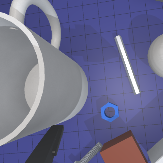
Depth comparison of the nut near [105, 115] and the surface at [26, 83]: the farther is the surface at [26, 83].
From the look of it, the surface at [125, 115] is 19.6cm from the camera.
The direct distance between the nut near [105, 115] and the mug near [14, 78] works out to 10.9cm.
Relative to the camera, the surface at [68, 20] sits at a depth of 22.4cm.
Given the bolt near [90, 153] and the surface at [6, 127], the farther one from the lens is the bolt near [90, 153].
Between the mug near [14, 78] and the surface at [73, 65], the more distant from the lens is the mug near [14, 78].
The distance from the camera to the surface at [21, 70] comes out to 20.9cm.
